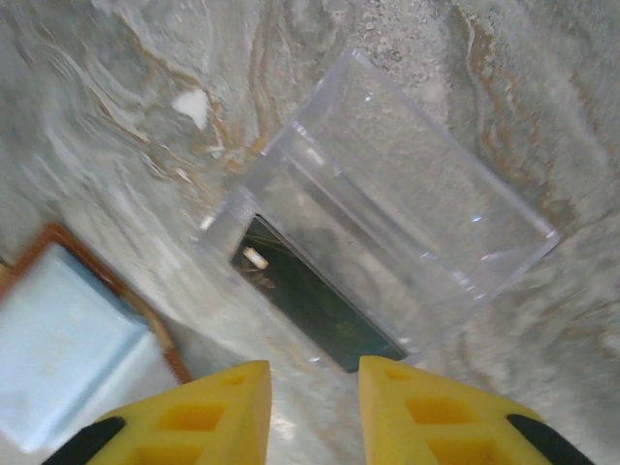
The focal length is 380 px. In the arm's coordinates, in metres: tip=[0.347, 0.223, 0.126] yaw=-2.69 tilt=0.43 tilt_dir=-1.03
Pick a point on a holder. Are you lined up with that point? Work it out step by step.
Holder: at (68, 339)
Going straight down, the gripper lands at: (321, 311)
Offset right in the picture ≈ -0.135 m
Offset up in the picture ≈ -0.020 m
Picture right, in the arm's axes = (cos(yaw), sin(yaw)) = (cos(-2.69), sin(-2.69)) = (-0.900, -0.436)
Picture up, in the arm's axes = (-sin(yaw), cos(yaw)) = (0.436, -0.900)
Move = offset right × picture right + offset up × picture up = -0.135 × (-0.900, -0.436) + (-0.020) × (0.436, -0.900) = (0.113, 0.077) m
Goal = tip + move = (0.347, 0.223) + (0.113, 0.077) = (0.460, 0.300) m
Distance to move = √(0.113² + 0.077²) = 0.137 m
Lined up (within 0.02 m)? 0.137 ≥ 0.02, so no
